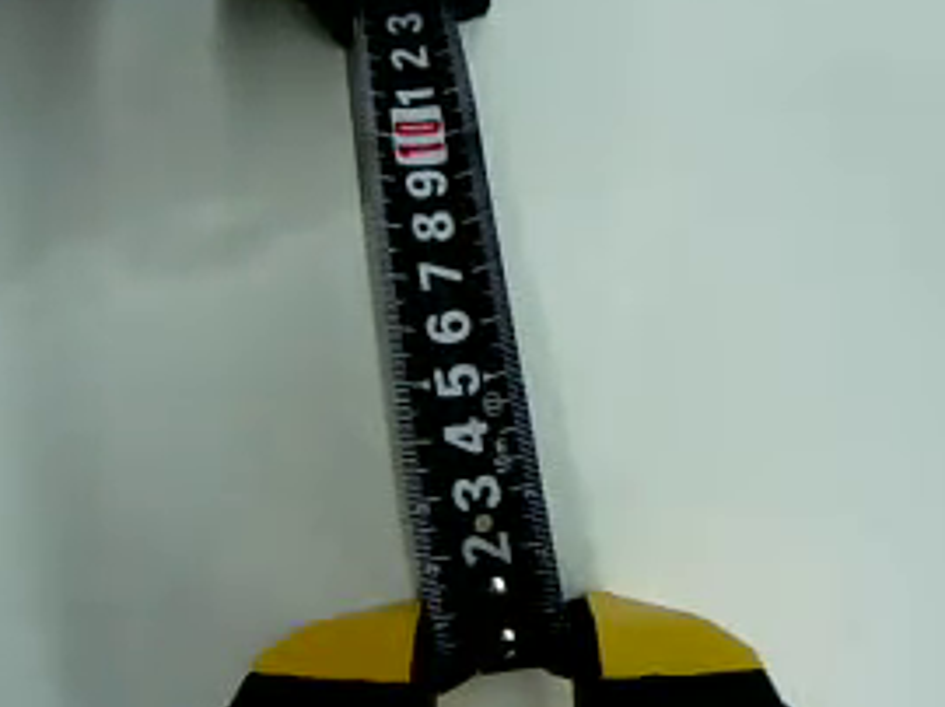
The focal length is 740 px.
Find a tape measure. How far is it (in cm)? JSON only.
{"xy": [474, 498], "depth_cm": 11.7}
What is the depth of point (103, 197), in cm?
15.7
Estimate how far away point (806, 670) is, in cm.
11.6
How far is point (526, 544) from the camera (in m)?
0.115
